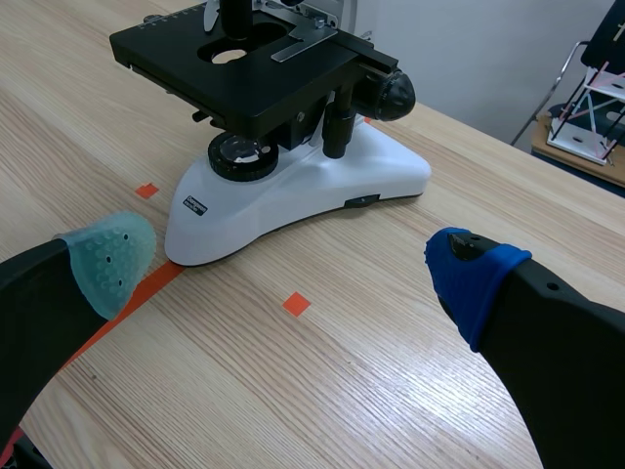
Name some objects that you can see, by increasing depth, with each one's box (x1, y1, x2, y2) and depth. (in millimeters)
- black and white microscope: [110, 0, 431, 266], 245 mm
- orange tape piece: [283, 292, 312, 318], 358 mm
- orange tape piece: [65, 261, 185, 366], 364 mm
- orange tape piece: [136, 183, 159, 199], 425 mm

